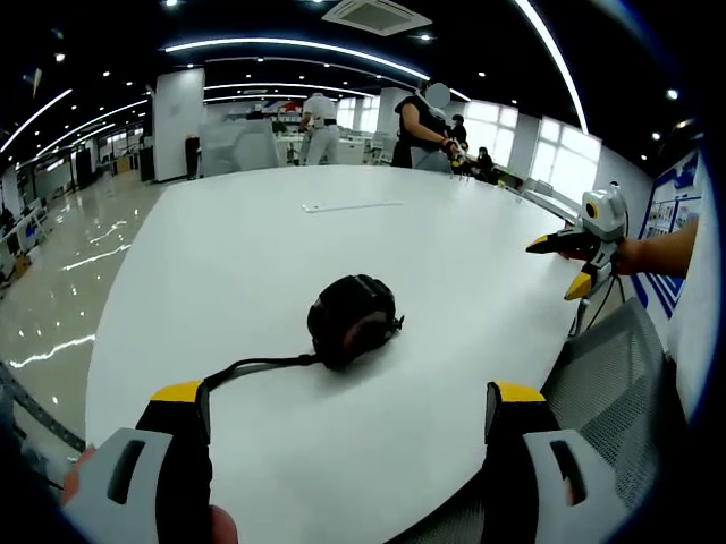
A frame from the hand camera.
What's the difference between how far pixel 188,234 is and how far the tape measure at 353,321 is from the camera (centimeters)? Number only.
22.4
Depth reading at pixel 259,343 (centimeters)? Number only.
24.3
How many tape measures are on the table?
There is one tape measure on the table.
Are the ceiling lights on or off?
Switched on
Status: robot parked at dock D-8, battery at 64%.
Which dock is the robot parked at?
The robot is parked at dock D-8.
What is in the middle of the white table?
It's a black tape measure with a wrist strap.
